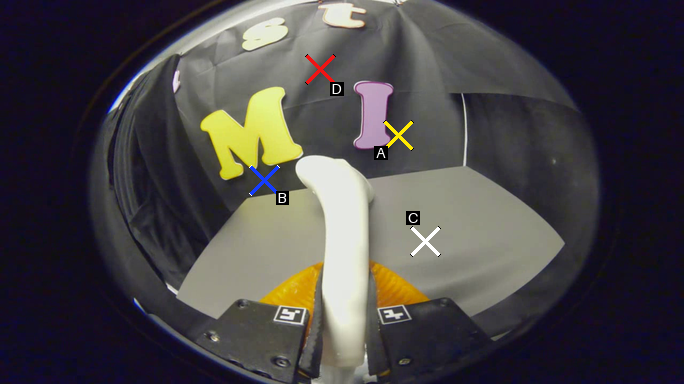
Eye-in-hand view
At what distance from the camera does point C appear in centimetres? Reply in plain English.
Somewhere near 17.2 centimetres.
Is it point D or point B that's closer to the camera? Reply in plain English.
That would be point D.
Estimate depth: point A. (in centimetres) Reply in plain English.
Approximately 61.6 centimetres.
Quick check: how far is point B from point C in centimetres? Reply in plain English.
I'd say 60.2 centimetres.
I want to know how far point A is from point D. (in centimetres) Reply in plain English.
41.5 centimetres or so.
